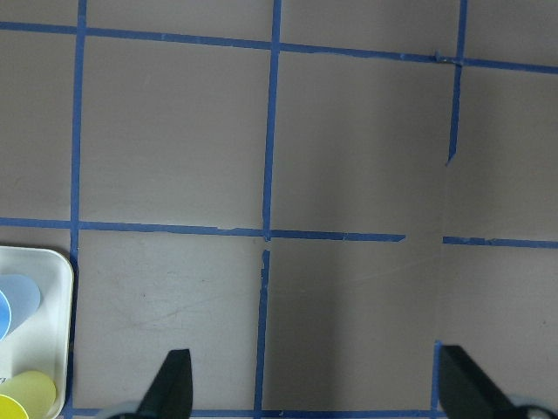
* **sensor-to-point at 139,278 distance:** 0.515 m
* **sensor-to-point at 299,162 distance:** 0.526 m
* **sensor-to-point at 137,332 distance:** 0.518 m
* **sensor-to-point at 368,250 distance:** 0.538 m
